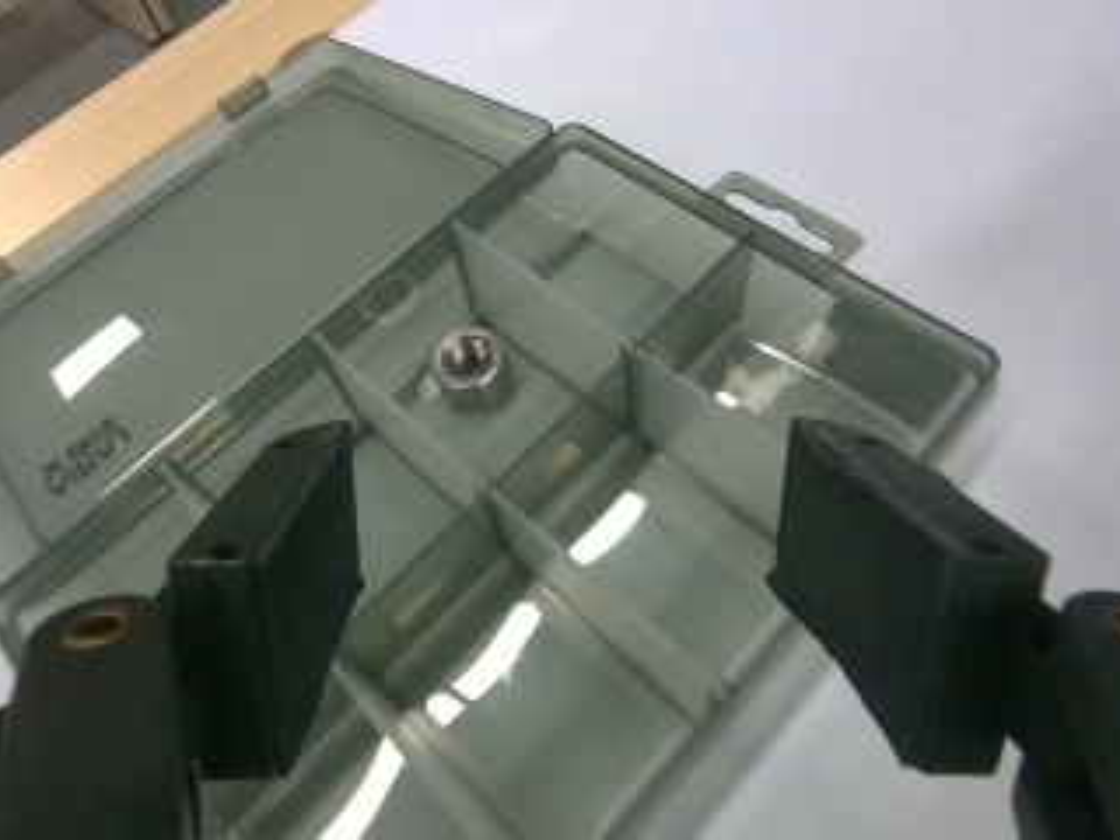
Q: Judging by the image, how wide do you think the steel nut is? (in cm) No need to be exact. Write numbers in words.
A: Two centimetres.
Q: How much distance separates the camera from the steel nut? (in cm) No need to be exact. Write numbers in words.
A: Twenty-two centimetres.
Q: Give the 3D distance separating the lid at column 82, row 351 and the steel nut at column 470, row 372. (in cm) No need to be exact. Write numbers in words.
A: Thirteen centimetres.
